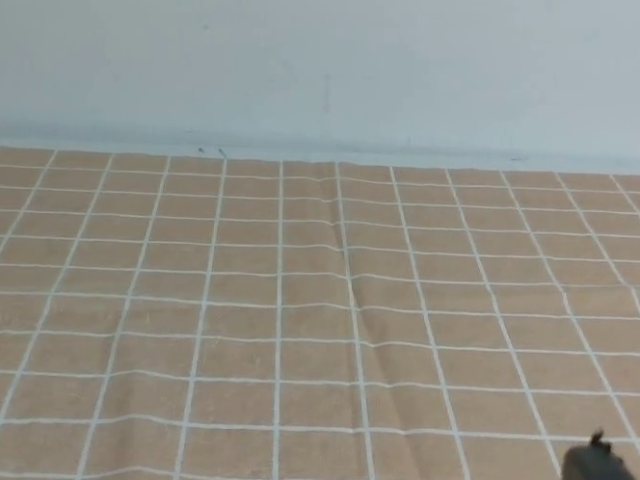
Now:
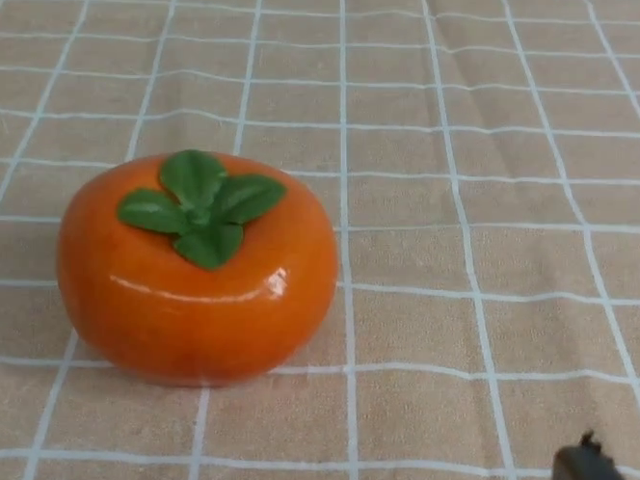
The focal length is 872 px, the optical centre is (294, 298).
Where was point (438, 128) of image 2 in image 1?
[360, 429]
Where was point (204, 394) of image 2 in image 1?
out of view
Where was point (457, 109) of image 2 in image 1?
[377, 408]
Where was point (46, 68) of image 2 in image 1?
[10, 369]
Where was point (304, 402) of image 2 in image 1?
out of view
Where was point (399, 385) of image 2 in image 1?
out of view
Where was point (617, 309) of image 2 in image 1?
out of view
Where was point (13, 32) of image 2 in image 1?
out of view
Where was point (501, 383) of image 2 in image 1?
out of view
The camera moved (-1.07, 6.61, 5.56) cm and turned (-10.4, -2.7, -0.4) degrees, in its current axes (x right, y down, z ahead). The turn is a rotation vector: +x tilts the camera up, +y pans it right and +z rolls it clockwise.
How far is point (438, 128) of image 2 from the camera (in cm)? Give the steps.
In image 1: (360, 429)
Lens distortion: small
Without the rotation = (360, 429) rotated by (10.4, 2.7, 0.4) degrees = (400, 271)
Disparity in y = 271 - 128 = 143 px
Pixels from centre = 271 - 298 = -27 px
Depth = (focal length × move down - pixels from centre × move ahead) / disparity = (872 × 6.61 - (-27) × 5.56) / 143 = (5763.92 - (-150.12)) / 143 = 5914.04 / 143 = 41.4 cm
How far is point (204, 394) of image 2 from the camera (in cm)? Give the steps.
In image 1: out of view, so can't triangulate
Estimated depth ≈ 28.8 cm
